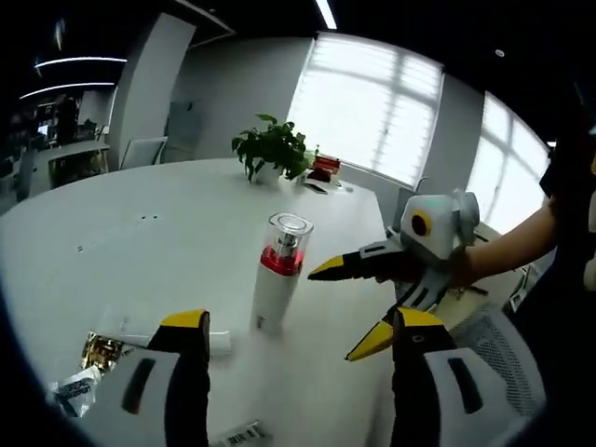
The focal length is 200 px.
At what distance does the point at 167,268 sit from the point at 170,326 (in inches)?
10.58

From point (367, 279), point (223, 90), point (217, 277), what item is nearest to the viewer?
point (217, 277)

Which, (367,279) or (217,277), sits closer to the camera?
(217,277)

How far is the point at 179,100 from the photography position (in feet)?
8.112

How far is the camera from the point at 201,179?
0.775 m

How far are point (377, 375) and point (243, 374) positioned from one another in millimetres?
181

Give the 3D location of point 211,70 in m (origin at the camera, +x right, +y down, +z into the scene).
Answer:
(-1.483, -2.493, 2.233)

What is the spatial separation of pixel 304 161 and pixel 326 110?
1.640 metres

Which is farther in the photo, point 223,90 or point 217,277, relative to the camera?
point 223,90

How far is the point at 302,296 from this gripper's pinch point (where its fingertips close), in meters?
0.219

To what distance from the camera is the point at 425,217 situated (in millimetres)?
167

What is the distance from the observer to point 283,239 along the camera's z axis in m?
0.182

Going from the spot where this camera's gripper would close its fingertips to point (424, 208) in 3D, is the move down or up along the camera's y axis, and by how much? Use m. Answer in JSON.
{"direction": "up", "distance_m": 0.065}

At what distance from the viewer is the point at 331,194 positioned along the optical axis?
3.720 ft

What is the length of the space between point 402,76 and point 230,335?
2.879m

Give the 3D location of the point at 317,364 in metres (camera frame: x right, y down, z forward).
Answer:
(0.019, 0.186, 0.210)

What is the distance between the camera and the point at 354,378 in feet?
0.640

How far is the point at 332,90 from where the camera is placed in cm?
207.2

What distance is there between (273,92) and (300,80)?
1.301 ft

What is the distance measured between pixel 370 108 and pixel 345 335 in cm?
248.4

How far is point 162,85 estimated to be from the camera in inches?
64.92

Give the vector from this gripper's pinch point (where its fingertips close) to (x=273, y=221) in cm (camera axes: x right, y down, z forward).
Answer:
(-2.4, -5.2, 5.6)

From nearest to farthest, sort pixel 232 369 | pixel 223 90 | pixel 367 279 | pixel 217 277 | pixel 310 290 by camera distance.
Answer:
pixel 232 369 → pixel 217 277 → pixel 310 290 → pixel 367 279 → pixel 223 90

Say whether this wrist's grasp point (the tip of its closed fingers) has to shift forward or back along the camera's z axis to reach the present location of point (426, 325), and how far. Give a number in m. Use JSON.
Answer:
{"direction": "back", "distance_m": 0.048}

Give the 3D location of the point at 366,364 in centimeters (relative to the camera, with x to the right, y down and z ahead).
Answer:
(9.2, 20.4, 21.9)

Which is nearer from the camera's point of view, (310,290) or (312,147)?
(310,290)

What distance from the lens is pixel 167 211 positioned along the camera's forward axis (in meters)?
0.449
